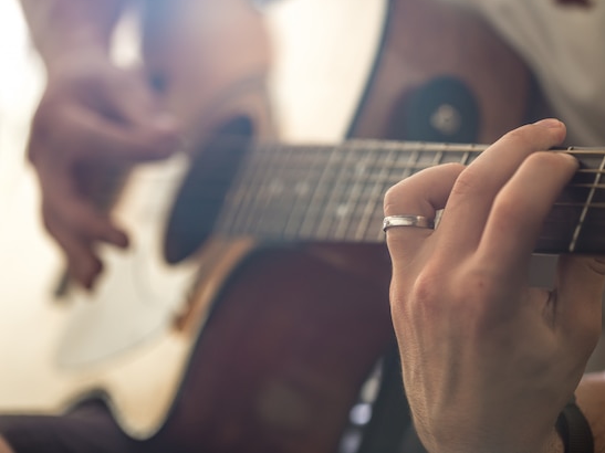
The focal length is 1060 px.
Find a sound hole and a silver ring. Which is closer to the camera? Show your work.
Sound hole: at (206, 189), depth: about 68.0 cm
Silver ring: at (407, 221), depth: about 37.9 cm
Comparison: 37.9 < 68.0
Closer: silver ring
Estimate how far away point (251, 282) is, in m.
0.640
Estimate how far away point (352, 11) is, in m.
0.651
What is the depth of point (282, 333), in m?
0.641
